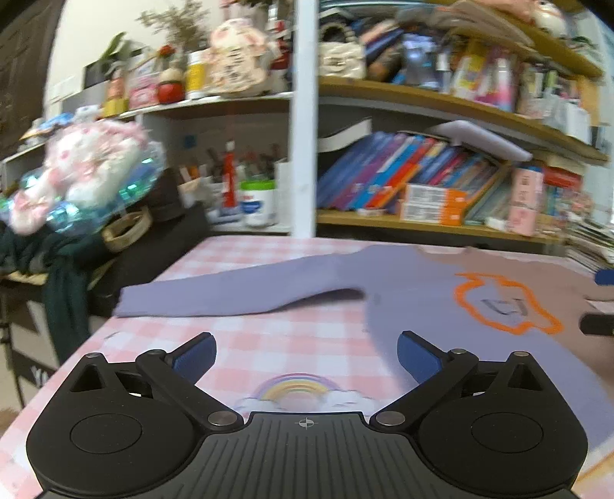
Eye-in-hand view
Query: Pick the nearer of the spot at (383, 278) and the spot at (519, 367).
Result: spot at (519, 367)
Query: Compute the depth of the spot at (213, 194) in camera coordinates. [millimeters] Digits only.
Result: 695
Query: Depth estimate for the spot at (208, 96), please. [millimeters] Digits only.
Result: 531
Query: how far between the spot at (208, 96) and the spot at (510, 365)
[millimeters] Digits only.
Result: 678
